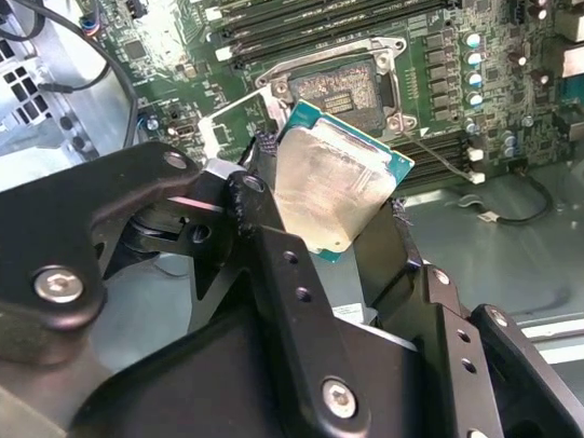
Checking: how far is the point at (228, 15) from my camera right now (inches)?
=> 10.3 inches
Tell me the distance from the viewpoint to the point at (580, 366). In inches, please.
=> 7.6 inches
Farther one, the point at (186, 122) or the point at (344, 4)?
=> The point at (186, 122)
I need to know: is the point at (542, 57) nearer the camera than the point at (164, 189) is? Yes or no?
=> No
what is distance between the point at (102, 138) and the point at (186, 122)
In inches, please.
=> 3.0 inches
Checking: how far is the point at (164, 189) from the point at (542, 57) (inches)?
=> 11.1 inches
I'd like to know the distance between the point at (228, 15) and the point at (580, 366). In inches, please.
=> 10.5 inches
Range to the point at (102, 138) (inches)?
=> 13.3 inches
